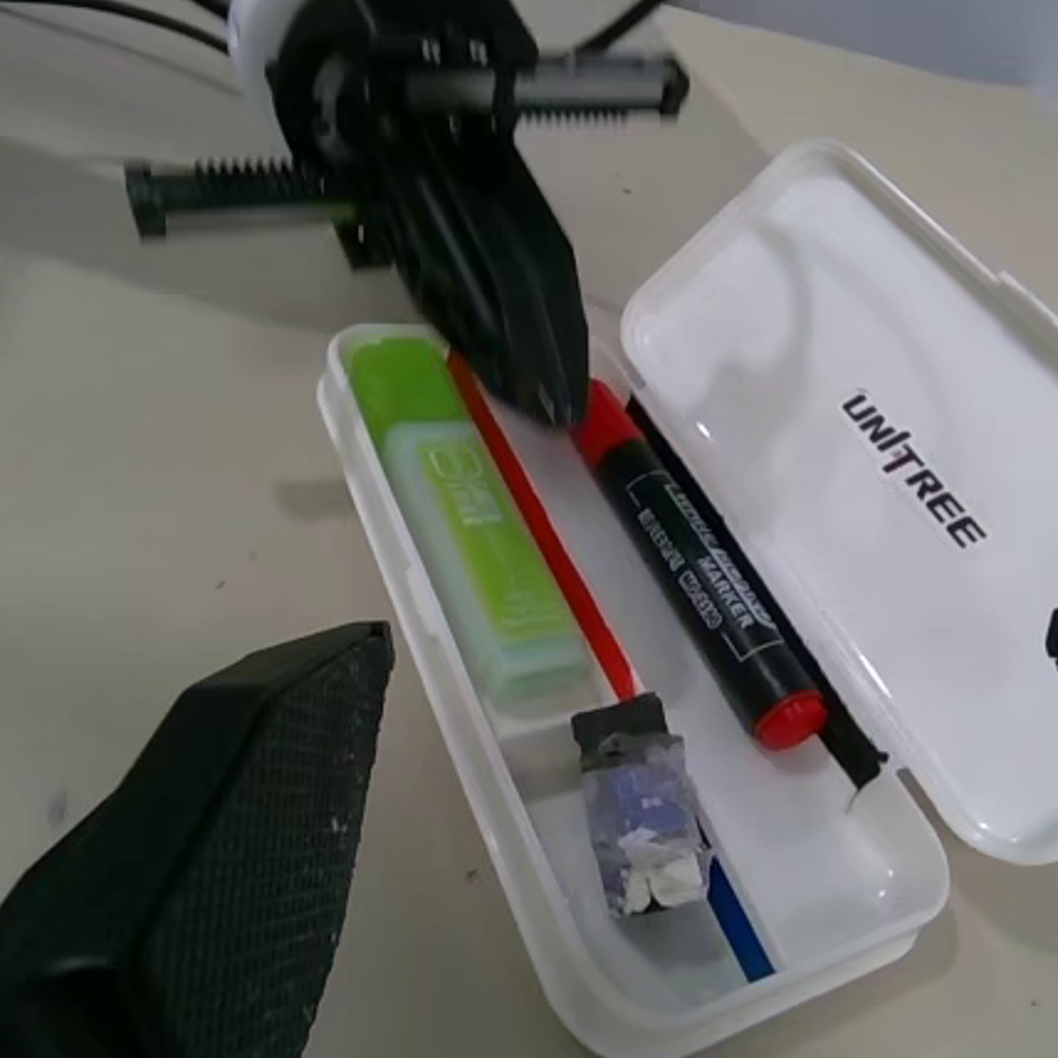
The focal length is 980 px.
Operator: In this image, is the green marker at (507, 619) narrower than 2 inches?
Robot: yes
Operator: Estimate depth: the green marker at (507, 619). Measure in inches.
Robot: 8.3
